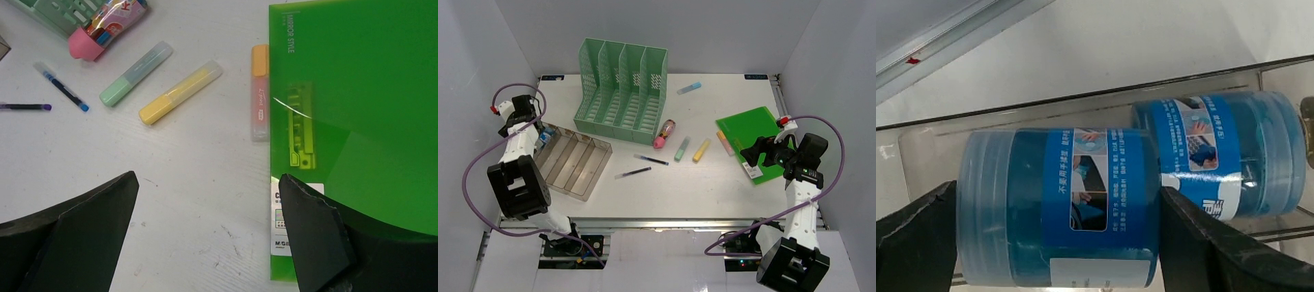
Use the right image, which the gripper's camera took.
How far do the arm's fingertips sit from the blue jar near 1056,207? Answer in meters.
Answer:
0.018 m
